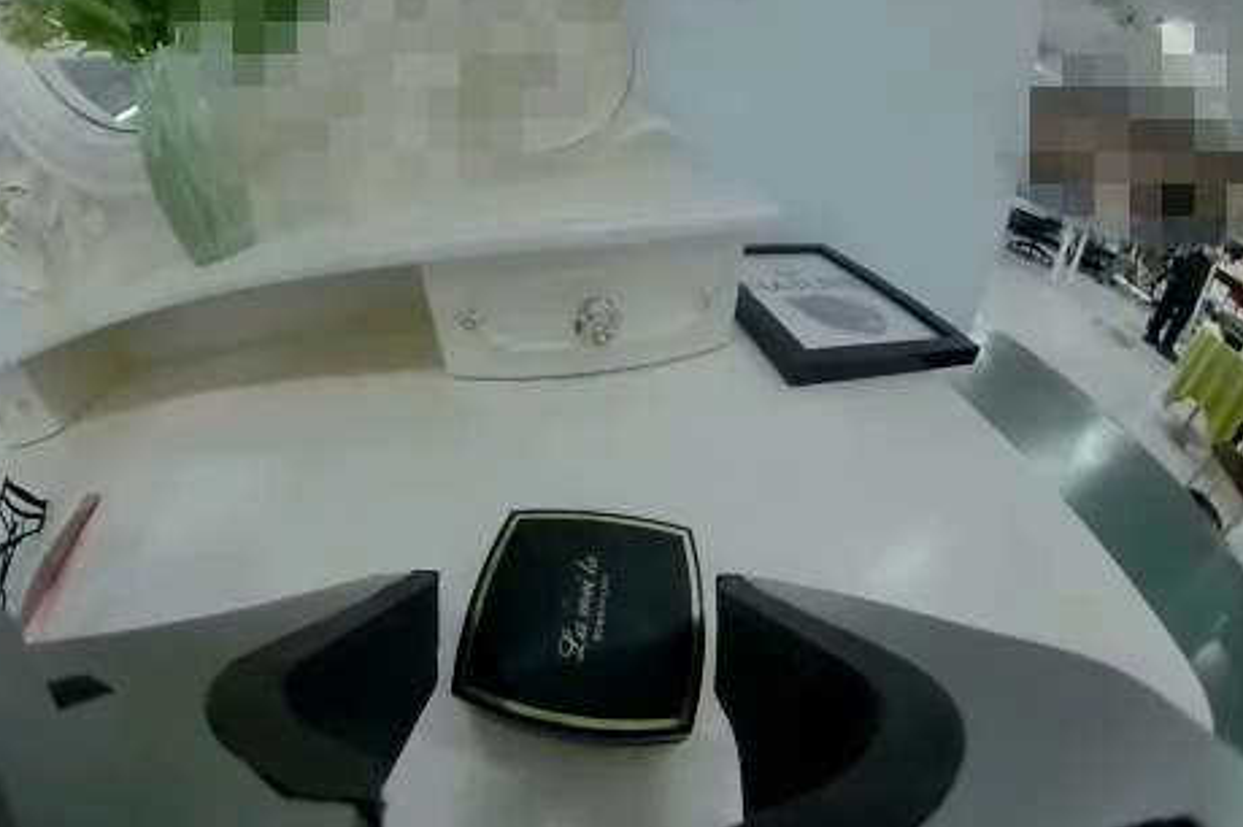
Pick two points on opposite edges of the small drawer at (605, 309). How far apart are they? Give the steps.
Physical size ~ 16.8 cm
Endpoints: (434, 329), (735, 294)
Size in the image = sqrt((735 - 434)**2 + (329 - 294)**2) = 303 px
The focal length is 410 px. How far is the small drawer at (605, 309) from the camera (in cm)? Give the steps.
Depth = focal length * physical size / size in the image = 410 * 16.8 / 303 = 22.7 cm
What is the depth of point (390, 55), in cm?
21.3
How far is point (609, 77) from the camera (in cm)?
23.4
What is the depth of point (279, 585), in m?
0.13
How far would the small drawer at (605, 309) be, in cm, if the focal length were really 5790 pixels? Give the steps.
Depth = focal length * physical size / size in the image = 5790 * 16.8 / 303 = 321.0 cm
